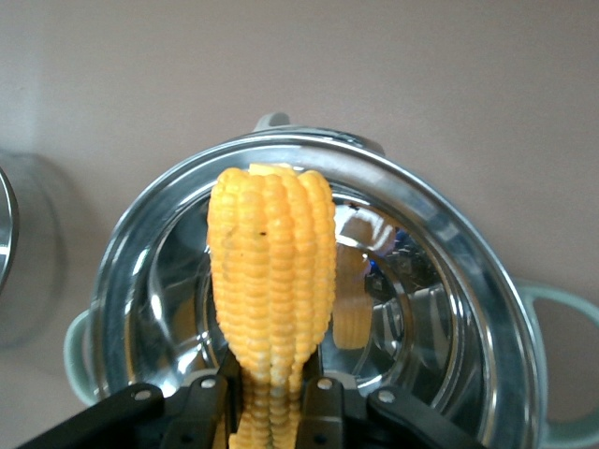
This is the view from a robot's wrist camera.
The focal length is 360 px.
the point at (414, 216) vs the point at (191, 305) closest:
The point at (414, 216).
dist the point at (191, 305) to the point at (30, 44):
15.1 inches.
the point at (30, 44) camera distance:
15.9 inches.
